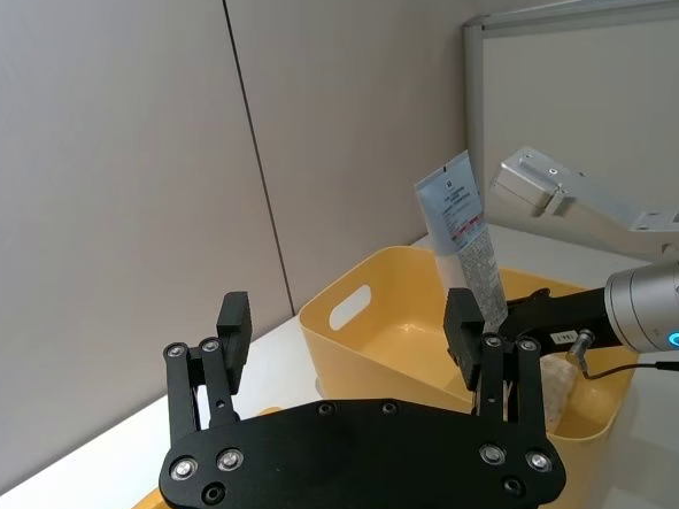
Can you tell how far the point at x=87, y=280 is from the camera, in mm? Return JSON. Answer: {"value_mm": 443}
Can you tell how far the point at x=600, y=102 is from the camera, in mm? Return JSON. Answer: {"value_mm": 659}
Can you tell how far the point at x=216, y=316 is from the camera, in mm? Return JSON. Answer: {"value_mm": 577}
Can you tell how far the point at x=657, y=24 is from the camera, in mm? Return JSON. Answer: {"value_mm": 569}
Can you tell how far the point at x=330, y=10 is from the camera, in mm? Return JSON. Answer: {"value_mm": 549}
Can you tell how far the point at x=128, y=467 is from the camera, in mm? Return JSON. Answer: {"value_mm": 467}
